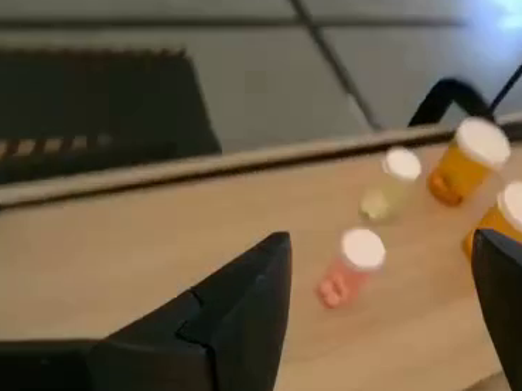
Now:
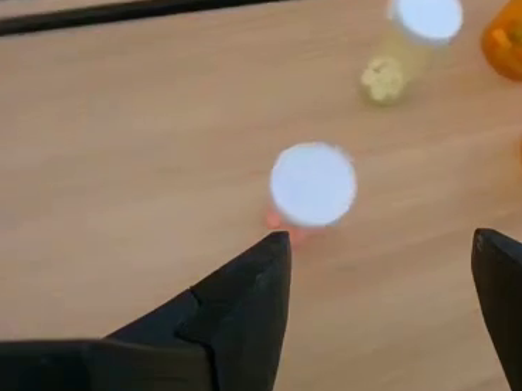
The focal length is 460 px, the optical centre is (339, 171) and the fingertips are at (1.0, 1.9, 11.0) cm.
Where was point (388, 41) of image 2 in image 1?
[381, 182]
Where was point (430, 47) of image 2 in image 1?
[407, 183]
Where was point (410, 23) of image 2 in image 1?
[396, 172]
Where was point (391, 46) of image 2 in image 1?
[383, 185]
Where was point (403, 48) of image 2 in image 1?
[391, 185]
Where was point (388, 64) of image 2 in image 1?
[378, 197]
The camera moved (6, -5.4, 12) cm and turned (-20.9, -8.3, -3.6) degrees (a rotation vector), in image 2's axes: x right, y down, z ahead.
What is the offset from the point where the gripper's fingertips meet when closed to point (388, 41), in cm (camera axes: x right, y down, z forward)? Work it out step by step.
Same point in image 1: (381, 182)
Lens distortion: small
Without the rotation = (381, 182) rotated by (20.9, 8.3, 3.6) degrees = (460, 11)
Shift in x = 460 - 388 = 72 px
Pixels from centre = 460 - 339 = 121 px
Depth = (focal length * move right - pixels from centre * move ahead) / shift = (460 * 6 - 121 * 12) / 72 = (2760 - 1452) / 72 = 1308 / 72 = 18.2 cm
Right of the camera = (x - centre x) * depth / focal length = (388 - 339) * 18.2 / 460 = 1.9 cm
Down from the camera = (y - centre y) * depth / focal length = (41 - 171) * 18.2 / 460 = -5.1 cm
Offset = (right, down, depth) - fingertips = (1.9, -5.1, 18.2) - (1.0, 1.9, 11.0) = (0.9, -7.0, 7.2) cm
Between the fingers? no
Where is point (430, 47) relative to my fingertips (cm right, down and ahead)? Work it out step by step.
Same point in image 1: (407, 183)
Lens distortion: small
Without the rotation = (407, 183) rotated by (20.9, 8.3, 3.6) degrees = (489, 13)
Shift in x = 489 - 430 = 59 px
Pixels from centre = 489 - 339 = 150 px
Depth = (focal length * move right - pixels from centre * move ahead) / shift = (460 * 6 - 150 * 12) / 59 = (2760 - 1800) / 59 = 960 / 59 = 16.3 cm
Right of the camera = (x - centre x) * depth / focal length = (430 - 339) * 16.3 / 460 = 3.2 cm
Down from the camera = (y - centre y) * depth / focal length = (47 - 171) * 16.3 / 460 = -4.4 cm
Offset = (right, down, depth) - fingertips = (3.2, -4.4, 16.3) - (1.0, 1.9, 11.0) = (2.2, -6.3, 5.3) cm
Between the fingers? no
